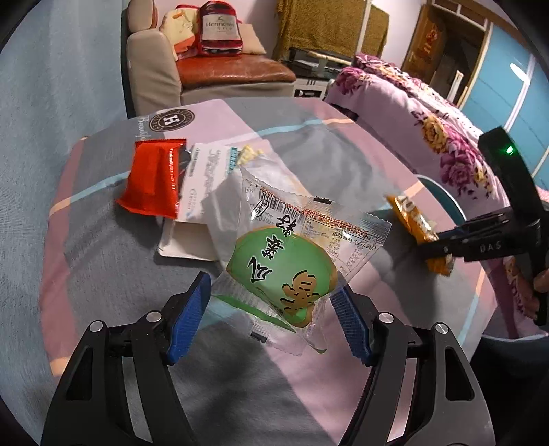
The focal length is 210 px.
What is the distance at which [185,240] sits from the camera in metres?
0.18

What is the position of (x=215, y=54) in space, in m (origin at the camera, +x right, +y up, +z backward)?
(-0.309, 0.976, -0.900)

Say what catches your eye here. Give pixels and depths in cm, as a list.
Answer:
- flat white box (185, 240): 17.8 cm
- red wrapper (154, 178): 17.2 cm
- floral bed (429, 113): 47.1 cm
- white paper packet (202, 178): 20.0 cm
- green round label (285, 268): 8.9 cm
- beige armchair (154, 69): 62.7 cm

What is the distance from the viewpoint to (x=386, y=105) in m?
0.56

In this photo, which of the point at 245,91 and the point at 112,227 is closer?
the point at 112,227

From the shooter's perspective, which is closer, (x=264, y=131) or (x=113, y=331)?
(x=113, y=331)

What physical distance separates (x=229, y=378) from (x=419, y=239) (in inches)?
8.91

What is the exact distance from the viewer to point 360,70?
657 mm

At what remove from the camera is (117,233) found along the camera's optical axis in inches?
6.88

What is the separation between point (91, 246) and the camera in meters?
0.16

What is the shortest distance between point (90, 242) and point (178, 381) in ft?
0.53

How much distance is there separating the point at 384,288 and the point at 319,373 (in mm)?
107

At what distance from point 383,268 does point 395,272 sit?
0.68 inches

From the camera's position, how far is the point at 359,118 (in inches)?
27.16

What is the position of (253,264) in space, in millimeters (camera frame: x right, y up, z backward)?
(-7, -18, -91)

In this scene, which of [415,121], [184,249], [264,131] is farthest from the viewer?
[415,121]

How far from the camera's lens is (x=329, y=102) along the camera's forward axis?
2.547 ft

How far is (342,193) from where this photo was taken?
25.4 centimetres
